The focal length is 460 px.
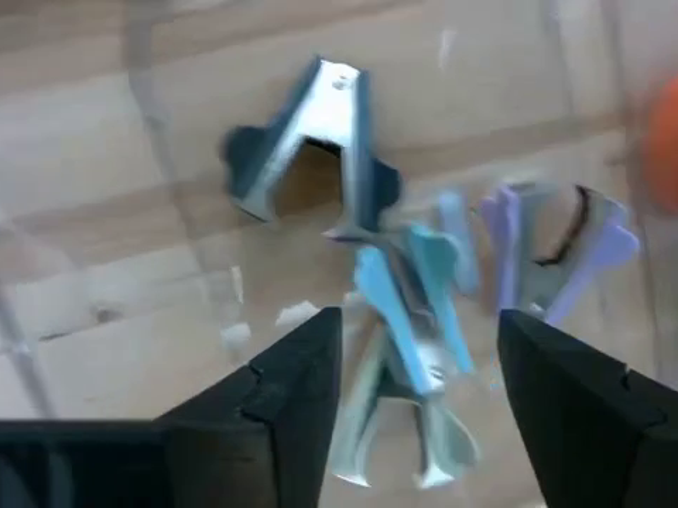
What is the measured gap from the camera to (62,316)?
0.163 metres

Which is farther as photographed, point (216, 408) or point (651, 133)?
point (651, 133)

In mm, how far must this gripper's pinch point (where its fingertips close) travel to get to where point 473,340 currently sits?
77

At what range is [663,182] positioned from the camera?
0.161 metres

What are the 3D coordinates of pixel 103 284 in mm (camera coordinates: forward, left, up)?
(162, 79, -10)

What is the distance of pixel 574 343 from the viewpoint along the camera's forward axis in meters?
0.082

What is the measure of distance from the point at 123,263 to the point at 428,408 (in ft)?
0.369

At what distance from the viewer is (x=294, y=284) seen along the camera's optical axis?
0.547 feet

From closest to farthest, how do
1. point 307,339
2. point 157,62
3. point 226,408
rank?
point 226,408
point 307,339
point 157,62

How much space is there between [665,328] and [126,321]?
8.41 inches

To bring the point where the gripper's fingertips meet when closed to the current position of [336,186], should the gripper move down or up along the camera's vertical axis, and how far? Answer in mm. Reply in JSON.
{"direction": "up", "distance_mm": 43}

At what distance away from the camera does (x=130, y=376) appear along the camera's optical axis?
0.168 m

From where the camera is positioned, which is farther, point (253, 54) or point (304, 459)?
point (253, 54)

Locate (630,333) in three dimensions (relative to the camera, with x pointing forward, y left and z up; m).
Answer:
(0.181, -0.123, -0.034)

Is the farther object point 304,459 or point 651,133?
point 651,133

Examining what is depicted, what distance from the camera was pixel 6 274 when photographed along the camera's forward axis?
0.524ft

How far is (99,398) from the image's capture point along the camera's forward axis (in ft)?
0.555

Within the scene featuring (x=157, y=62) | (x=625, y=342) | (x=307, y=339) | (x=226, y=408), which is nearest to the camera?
(x=226, y=408)

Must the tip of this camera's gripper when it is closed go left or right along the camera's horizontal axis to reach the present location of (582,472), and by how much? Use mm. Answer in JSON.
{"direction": "right", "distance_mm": 18}

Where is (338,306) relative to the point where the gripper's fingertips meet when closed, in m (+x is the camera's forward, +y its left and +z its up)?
(0.061, 0.020, 0.000)

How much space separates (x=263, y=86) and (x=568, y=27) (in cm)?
11.1

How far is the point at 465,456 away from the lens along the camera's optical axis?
150 mm

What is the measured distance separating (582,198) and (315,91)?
106 millimetres

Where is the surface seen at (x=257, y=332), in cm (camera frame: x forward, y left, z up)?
(16.9, 2.9, -2.8)

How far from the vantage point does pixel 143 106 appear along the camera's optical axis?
154mm

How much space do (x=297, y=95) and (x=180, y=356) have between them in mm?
100

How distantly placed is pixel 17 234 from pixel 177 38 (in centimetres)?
8.2
